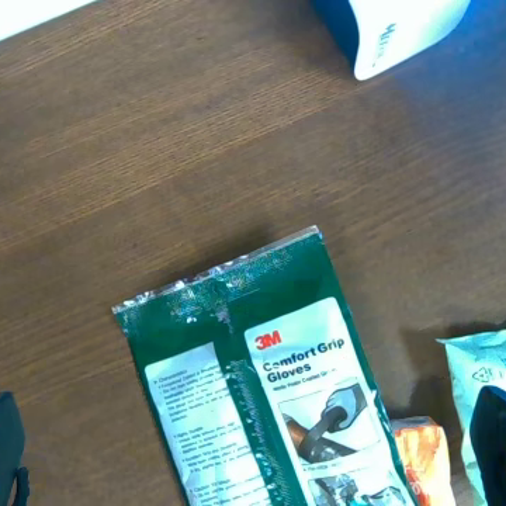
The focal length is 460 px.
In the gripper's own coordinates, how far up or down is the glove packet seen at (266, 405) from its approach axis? down by 12.8 cm
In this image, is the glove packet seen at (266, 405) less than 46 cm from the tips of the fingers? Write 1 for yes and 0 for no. 1
